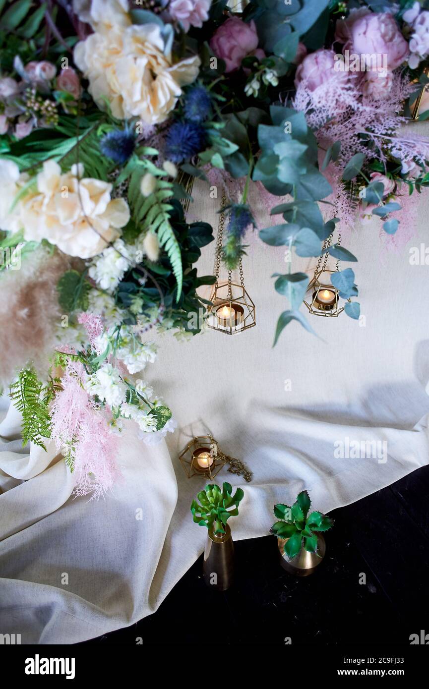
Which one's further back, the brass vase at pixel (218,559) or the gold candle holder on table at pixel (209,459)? gold candle holder on table
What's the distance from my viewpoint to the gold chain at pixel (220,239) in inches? 42.4
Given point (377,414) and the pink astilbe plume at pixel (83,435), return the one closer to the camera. pink astilbe plume at pixel (83,435)
